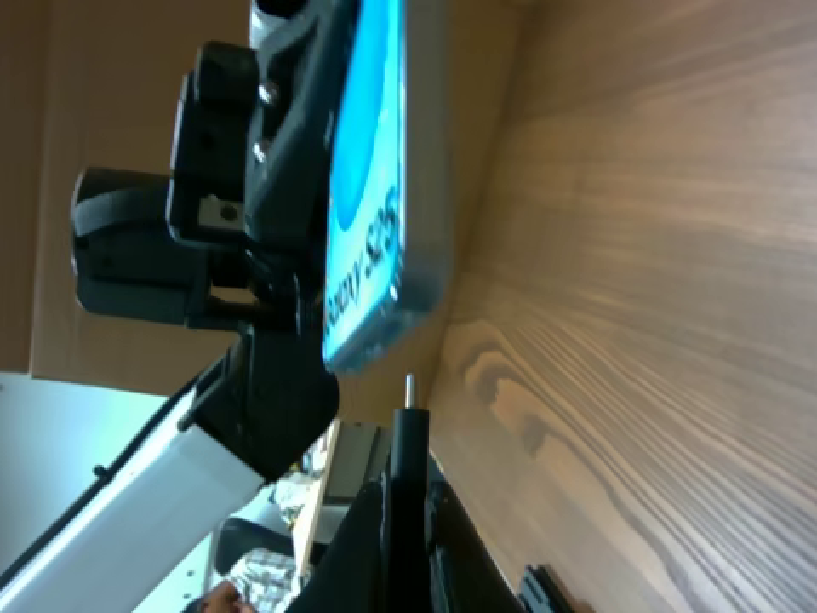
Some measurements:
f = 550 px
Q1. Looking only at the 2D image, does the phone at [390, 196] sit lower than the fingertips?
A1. nope

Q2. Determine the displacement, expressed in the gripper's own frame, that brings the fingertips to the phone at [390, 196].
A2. left 0.3cm / up 5.2cm / forward 0.7cm

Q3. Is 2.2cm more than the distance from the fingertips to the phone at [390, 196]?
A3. nope

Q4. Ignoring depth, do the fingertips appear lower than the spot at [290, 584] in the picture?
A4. nope

